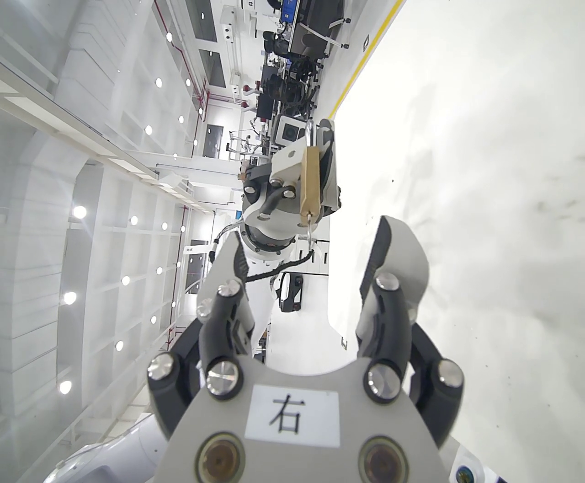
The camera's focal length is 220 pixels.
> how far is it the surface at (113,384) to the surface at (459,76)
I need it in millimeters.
about 6493 mm
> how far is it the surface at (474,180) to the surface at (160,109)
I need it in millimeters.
about 6496 mm
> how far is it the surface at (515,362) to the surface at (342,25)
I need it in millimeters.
about 4265 mm
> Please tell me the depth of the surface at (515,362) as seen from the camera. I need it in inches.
about 6.5 in
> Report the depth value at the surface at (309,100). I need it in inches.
about 183.8 in
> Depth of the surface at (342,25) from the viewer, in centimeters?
about 305.5 cm
